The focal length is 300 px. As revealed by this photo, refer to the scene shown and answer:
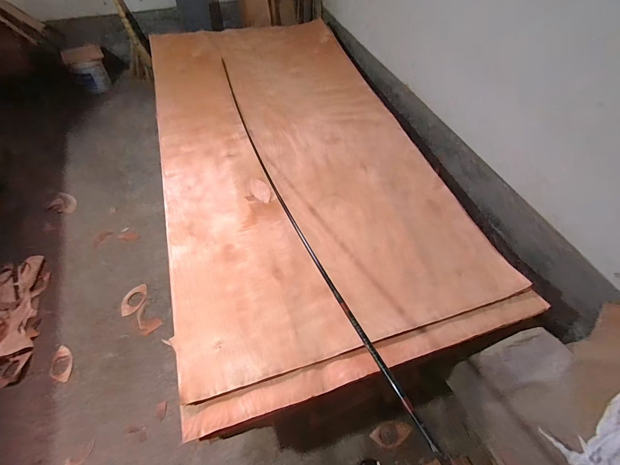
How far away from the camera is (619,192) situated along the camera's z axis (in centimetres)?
101.3

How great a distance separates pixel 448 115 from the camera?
5.740 feet

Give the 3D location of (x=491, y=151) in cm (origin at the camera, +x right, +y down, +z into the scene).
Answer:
(90.5, -40.3, 150.9)

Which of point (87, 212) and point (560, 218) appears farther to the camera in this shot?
point (87, 212)

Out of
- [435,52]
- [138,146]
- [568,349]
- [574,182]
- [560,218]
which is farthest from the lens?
[138,146]

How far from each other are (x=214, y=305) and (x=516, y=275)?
116.1 centimetres

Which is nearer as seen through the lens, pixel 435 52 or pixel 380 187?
pixel 380 187

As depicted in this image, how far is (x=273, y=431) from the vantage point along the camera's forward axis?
1172 mm

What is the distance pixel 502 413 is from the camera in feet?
3.289

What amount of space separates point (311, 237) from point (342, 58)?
1649mm

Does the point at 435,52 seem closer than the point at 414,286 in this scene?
No

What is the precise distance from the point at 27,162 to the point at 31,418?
1707mm

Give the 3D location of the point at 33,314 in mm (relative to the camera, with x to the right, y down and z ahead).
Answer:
(-1324, 391, 1443)

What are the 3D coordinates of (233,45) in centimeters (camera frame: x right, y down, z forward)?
(-57.5, -140.7, 227.6)

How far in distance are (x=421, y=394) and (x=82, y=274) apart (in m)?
1.760

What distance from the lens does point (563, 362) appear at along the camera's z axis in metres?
0.904

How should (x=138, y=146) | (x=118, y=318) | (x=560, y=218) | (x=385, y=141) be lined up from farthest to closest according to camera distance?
(x=138, y=146), (x=385, y=141), (x=118, y=318), (x=560, y=218)

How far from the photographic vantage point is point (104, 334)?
1410 millimetres

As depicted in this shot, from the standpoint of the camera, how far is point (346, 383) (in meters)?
0.943

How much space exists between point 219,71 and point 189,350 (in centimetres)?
188.7

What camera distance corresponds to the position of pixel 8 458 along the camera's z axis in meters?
1.123

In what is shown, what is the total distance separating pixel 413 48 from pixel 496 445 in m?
2.219

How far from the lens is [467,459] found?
1149 millimetres
